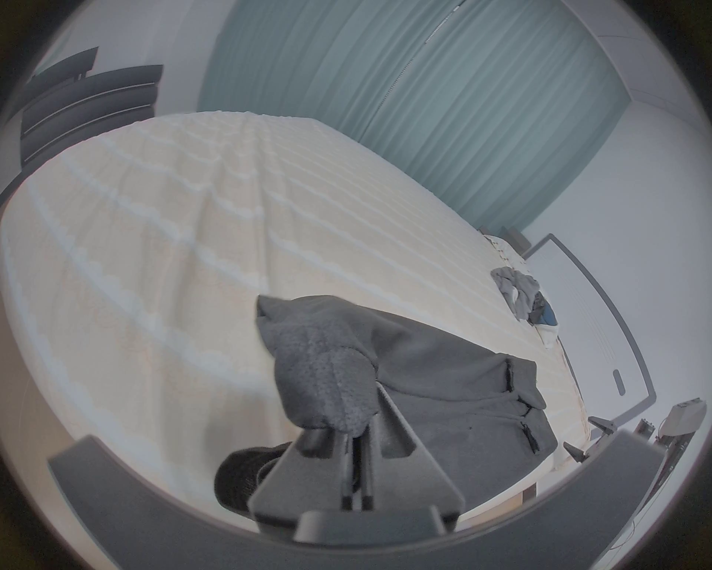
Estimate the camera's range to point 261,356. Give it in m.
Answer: 0.12m.
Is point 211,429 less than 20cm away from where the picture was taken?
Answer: Yes.
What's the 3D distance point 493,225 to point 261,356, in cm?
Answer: 201cm.
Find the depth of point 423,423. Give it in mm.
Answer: 143mm.
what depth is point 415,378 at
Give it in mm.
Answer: 171mm.
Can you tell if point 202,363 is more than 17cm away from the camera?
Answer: No.
